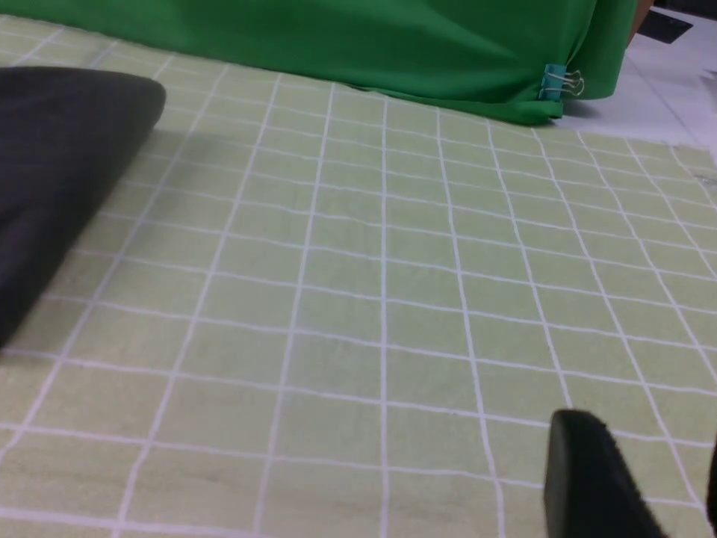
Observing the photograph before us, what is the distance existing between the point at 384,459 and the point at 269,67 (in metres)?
0.426

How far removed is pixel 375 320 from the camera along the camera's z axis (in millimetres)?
357

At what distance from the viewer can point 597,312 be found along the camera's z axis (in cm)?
39.4

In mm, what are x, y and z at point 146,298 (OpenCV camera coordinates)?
(-105, 15, 348)

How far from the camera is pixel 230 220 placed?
41.3cm

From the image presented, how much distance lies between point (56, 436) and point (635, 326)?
304mm

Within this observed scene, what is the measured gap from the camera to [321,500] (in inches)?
10.40

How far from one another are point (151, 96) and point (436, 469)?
0.334 meters

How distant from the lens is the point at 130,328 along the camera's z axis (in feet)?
1.079

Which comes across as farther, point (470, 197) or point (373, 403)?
point (470, 197)

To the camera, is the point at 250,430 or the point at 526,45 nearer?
the point at 250,430

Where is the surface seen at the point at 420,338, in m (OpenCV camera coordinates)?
(0.032, 0.036, 0.351)

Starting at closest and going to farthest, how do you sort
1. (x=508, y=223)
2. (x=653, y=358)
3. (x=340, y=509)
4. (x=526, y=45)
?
(x=340, y=509) < (x=653, y=358) < (x=508, y=223) < (x=526, y=45)

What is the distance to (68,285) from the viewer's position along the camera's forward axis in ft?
1.137

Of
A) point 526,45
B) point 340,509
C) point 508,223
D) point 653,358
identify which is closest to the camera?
point 340,509

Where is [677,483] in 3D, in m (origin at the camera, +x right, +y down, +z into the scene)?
(0.144, 0.097, 0.295)

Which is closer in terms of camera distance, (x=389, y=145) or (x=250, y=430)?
(x=250, y=430)

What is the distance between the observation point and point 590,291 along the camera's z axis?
16.17 inches

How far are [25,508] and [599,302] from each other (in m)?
0.312

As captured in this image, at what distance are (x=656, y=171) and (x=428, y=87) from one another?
0.706 feet

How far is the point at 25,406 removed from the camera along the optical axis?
0.284 meters

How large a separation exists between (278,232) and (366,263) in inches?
2.25

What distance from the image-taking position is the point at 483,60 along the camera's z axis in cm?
59.6
